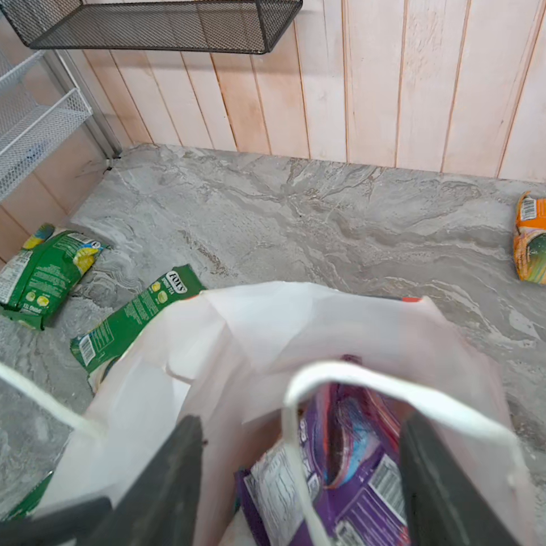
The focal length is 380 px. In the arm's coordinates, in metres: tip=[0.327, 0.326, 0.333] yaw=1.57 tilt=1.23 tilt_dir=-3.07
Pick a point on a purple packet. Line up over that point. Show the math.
Purple packet: at (347, 486)
Where the gripper would land: (346, 523)
Offset right in the picture ≈ 0.002 m
Offset up in the picture ≈ 0.017 m
Picture right, in the arm's axes = (cos(yaw), sin(yaw)) = (cos(1.57), sin(1.57)) = (0.001, 1.000)
Picture up, in the arm's axes = (-sin(yaw), cos(yaw)) = (-1.000, 0.001)
Move = offset right * picture right + offset up * picture up = 0.002 * (0.001, 1.000) + 0.017 * (-1.000, 0.001) = (-0.017, 0.002) m
Goal = tip + move = (0.327, 0.326) + (-0.017, 0.002) = (0.310, 0.328) m
Distance to move = sqrt((-0.017)^2 + 0.002^2) = 0.017 m
Already lined up (within 0.02 m)? 0.017 < 0.02, so yes
